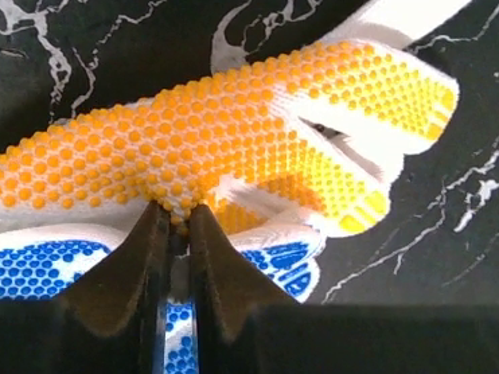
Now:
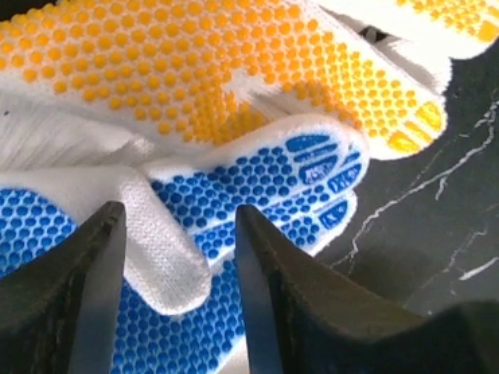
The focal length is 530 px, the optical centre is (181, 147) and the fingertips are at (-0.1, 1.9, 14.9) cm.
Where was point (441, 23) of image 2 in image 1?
[399, 128]
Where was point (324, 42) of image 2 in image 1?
[299, 148]
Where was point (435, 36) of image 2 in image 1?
[393, 139]
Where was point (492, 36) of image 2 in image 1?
[437, 135]
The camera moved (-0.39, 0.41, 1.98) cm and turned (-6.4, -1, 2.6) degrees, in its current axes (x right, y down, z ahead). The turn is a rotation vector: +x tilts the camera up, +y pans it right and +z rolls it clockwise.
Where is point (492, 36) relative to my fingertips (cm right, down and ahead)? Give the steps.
Same point in image 1: (437, 135)
Lens distortion: small
Without the rotation = (437, 135) rotated by (6.4, 1, -2.6) degrees = (449, 63)
Shift in x = 449 - 492 = -43 px
Pixels from centre = 449 - 181 = 268 px
Depth = (focal length · move right - pixels from centre · move ahead) / shift = (530 · (-0.39) - 268 · 1.98) / (-43) = (-206.7 - 530.64) / (-43) = -737.34 / (-43) = 17.1 cm
Right of the camera = (x - centre x) · depth / focal length = (492 - 181) · 17.1 / 530 = 10.0 cm
Down from the camera = (y - centre y) · depth / focal length = (36 - 147) · 17.1 / 530 = -3.6 cm
Offset = (right, down, depth) - fingertips = (10.0, -3.6, 17.1) - (-0.1, 1.9, 14.9) = (10.1, -5.5, 2.2) cm
Between the fingers? no
